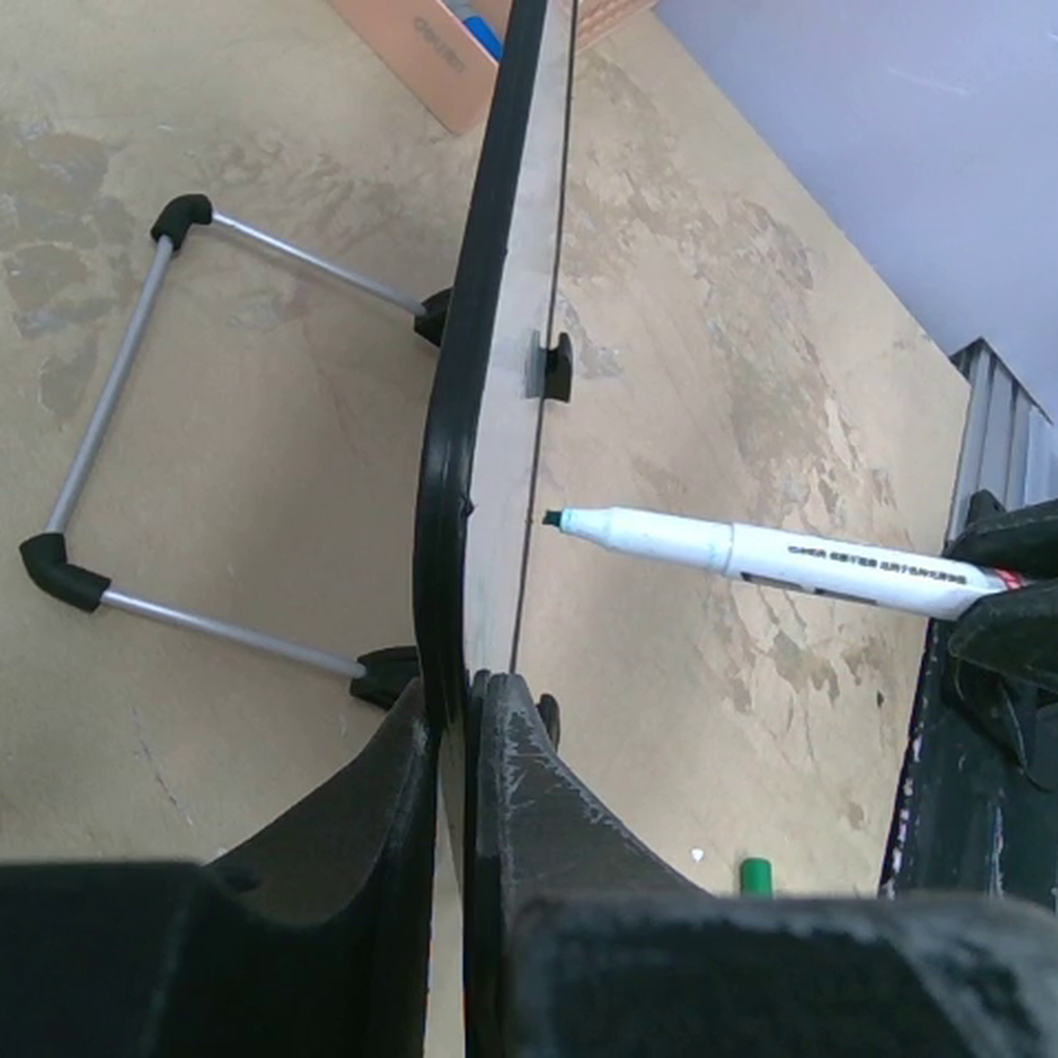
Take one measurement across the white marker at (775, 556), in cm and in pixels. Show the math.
True size ≈ 7.5 cm
Opposite edges: (548, 514), (983, 596)
Apparent size = √((983 − 548)² + (596 − 514)²) = 443 px
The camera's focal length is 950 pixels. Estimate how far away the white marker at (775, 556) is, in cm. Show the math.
Distance from the camera = focal length × true size ÷ apparent size = 950 × 7.5 ÷ 443 = 16.1 cm
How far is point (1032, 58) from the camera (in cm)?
64.1
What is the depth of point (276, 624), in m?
0.295
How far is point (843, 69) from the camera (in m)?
0.690
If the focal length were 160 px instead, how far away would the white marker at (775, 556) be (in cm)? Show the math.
Distance from the camera = focal length × true size ÷ apparent size = 160 × 7.5 ÷ 443 = 2.7 cm
